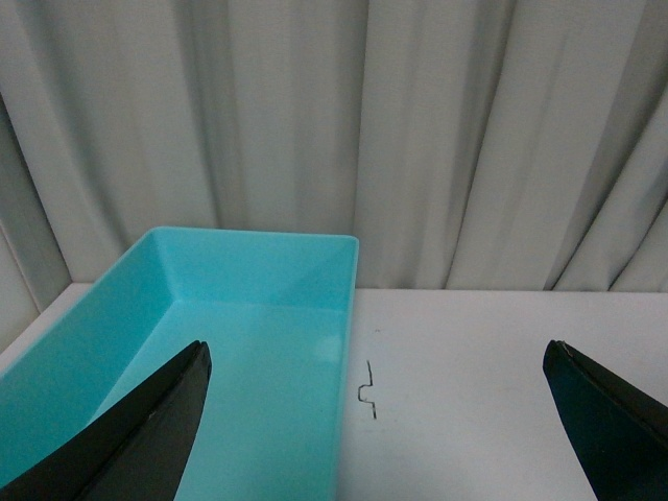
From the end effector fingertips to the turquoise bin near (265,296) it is 41.7 centimetres.
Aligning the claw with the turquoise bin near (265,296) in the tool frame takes 9.1 centimetres left and 22.7 centimetres down.
